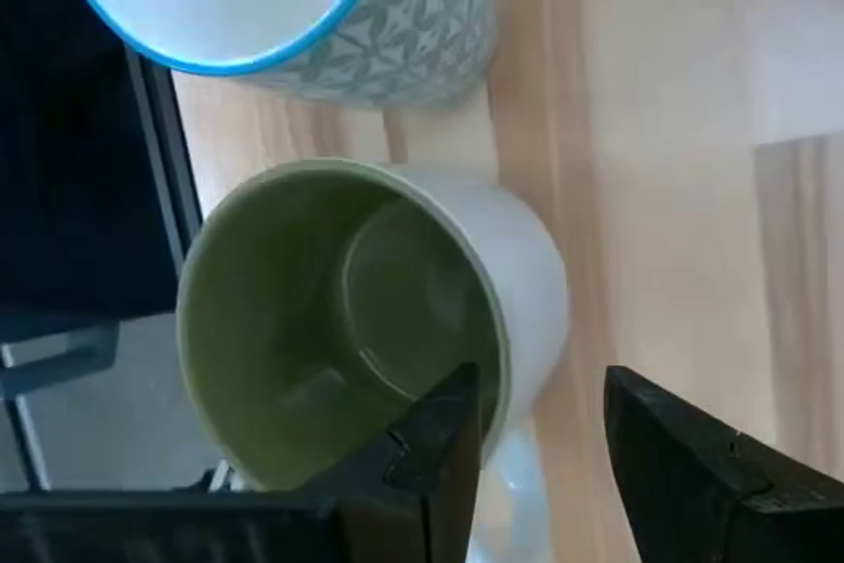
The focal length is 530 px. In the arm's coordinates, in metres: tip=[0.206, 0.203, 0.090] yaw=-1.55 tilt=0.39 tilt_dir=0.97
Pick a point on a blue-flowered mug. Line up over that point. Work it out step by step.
Blue-flowered mug: pixel (351, 51)
Going straight down, the gripper lands at: (599, 314)
Offset right in the image ≈ -0.042 m
Offset up in the image ≈ 0.069 m
Image right, in the arm's axes = (cos(yaw), sin(yaw)) = (cos(-1.55), sin(-1.55)) = (0.021, -1.000)
Image up, in the arm's axes = (-sin(yaw), cos(yaw)) = (1.000, 0.021)
Move = offset right × image right + offset up × image up = -0.042 × (0.021, -1.000) + 0.069 × (1.000, 0.021) = (0.068, 0.043) m
Goal = tip + move = (0.206, 0.203) + (0.068, 0.043) = (0.274, 0.246) m
Distance to move = √(0.068² + 0.043²) = 0.080 m
Lined up before the move (within 0.02 m)? 0.080 ≥ 0.02, so no
